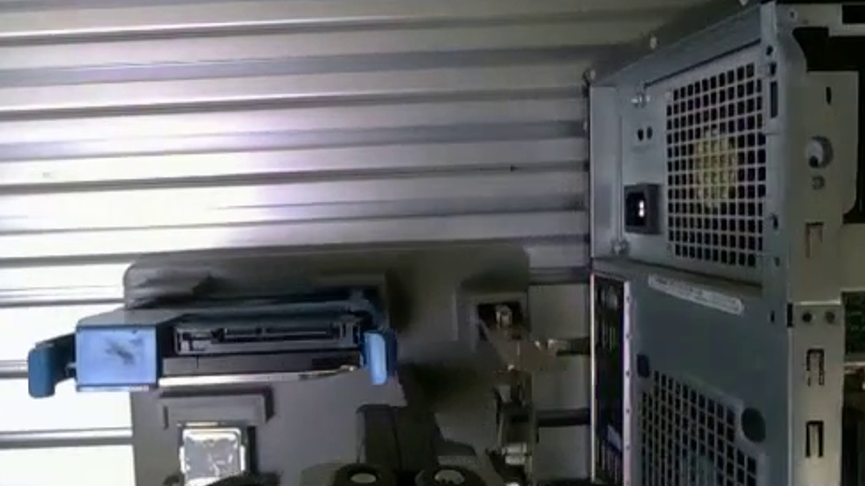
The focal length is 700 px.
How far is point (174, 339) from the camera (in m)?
0.228
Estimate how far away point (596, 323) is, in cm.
36.7
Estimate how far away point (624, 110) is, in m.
0.354
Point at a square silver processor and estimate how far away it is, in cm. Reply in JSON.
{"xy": [211, 451], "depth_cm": 36.5}
